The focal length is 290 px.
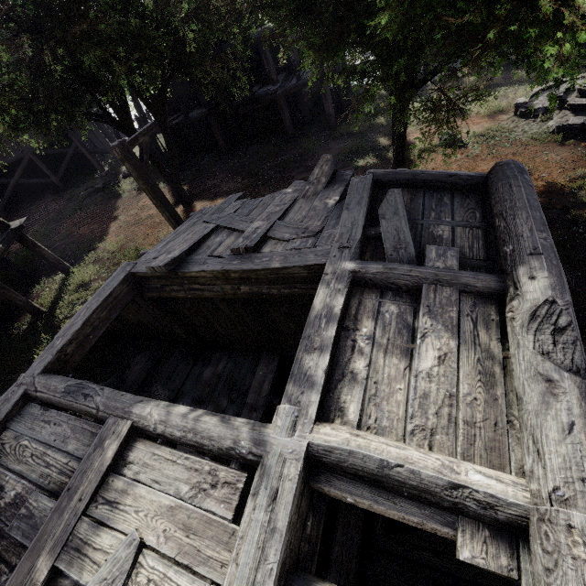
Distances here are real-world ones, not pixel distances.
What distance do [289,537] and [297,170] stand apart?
14.3 meters

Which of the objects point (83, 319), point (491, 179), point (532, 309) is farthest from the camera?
point (83, 319)

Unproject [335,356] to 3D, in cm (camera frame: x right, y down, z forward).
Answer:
(48, 71, 329)

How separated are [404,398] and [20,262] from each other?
65.1 ft

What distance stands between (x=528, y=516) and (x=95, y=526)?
3.76m

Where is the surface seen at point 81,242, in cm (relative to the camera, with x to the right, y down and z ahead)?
(-1137, -273, 1572)

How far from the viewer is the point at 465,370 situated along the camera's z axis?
2.95 metres

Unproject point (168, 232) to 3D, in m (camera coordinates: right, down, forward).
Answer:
(-5.83, -2.84, 13.66)

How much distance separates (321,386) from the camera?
295cm

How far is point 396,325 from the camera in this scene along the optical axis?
3439mm

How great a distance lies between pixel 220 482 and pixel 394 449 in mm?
1655

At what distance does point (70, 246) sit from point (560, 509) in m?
19.7

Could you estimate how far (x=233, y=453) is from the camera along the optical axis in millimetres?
2857

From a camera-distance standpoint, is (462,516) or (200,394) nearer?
(462,516)

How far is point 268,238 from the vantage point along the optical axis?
509 cm

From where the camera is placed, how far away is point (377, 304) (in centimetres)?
365

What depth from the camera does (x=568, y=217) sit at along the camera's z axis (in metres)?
7.87

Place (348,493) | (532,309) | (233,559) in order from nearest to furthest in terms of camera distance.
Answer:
(233,559) → (348,493) → (532,309)

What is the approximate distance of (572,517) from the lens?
1934 mm

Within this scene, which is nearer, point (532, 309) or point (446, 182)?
point (532, 309)

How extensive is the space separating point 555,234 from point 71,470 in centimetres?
1077

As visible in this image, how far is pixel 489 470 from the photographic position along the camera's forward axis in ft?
7.91
